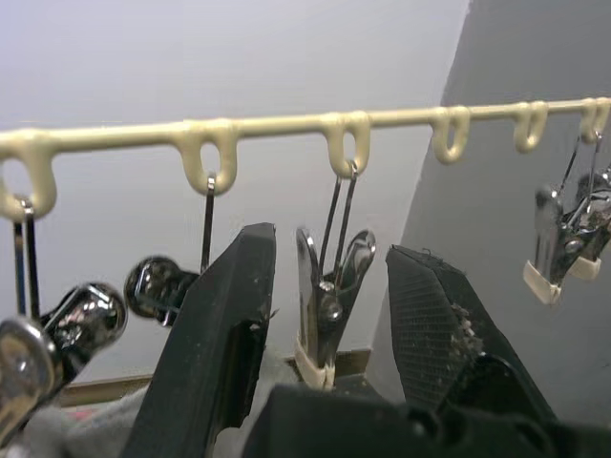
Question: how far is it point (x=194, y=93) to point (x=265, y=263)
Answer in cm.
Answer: 63.1

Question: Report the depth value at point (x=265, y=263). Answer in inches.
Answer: 3.2

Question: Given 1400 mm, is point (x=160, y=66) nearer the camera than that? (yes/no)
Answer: Yes.

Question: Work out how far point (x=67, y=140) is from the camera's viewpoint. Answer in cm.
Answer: 11.5

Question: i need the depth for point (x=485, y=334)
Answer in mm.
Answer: 66

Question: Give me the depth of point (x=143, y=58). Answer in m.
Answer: 0.577

